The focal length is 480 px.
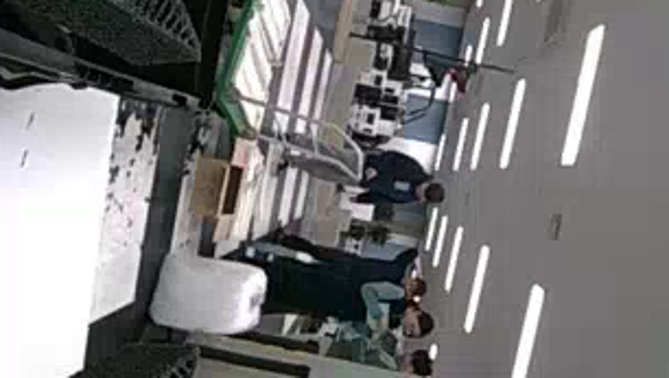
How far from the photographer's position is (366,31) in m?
7.069

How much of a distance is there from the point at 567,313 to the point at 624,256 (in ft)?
2.832

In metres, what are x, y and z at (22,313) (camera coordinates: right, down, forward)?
(-0.327, 0.132, 0.526)

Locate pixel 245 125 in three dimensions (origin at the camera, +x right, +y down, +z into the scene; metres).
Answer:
(-0.513, -0.373, 2.875)

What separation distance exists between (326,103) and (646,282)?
17.047 feet

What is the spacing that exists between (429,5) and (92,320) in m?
12.164

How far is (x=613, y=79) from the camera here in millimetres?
3689

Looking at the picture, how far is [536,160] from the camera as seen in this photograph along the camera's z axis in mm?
5194

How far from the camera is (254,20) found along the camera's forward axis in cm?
268.9

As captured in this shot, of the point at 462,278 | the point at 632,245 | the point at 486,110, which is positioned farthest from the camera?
the point at 486,110

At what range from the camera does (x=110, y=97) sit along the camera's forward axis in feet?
1.964

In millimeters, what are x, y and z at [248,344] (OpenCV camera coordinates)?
(-537, 982, 3023)

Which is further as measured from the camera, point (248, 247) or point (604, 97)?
point (248, 247)

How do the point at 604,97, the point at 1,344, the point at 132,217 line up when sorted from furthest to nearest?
the point at 604,97, the point at 132,217, the point at 1,344

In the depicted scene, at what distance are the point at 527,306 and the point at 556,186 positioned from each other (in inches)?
48.00

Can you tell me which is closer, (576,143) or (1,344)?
(1,344)

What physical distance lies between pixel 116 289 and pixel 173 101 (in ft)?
6.686

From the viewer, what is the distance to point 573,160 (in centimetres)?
408.3

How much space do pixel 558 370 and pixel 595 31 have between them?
9.865ft

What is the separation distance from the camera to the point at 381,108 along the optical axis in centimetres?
1018.4

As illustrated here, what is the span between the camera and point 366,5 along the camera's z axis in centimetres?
733.3

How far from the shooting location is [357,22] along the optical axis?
22.920ft
